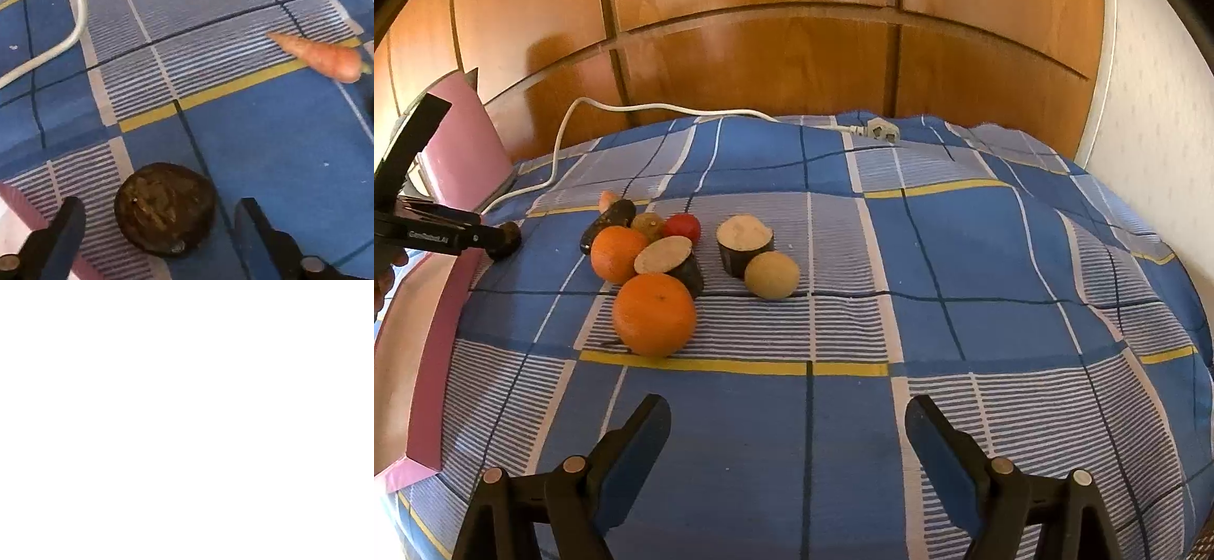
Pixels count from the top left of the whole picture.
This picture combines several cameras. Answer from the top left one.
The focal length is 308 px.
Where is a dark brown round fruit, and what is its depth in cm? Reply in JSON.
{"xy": [165, 209], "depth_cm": 12.3}
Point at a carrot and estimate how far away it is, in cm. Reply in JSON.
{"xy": [320, 58], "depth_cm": 15.3}
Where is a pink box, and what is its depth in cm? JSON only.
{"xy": [11, 195], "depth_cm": 13.5}
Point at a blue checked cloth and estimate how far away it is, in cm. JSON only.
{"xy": [211, 13], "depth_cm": 18.8}
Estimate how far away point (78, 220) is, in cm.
10.3
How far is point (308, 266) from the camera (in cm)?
6.8
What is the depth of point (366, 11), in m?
0.17
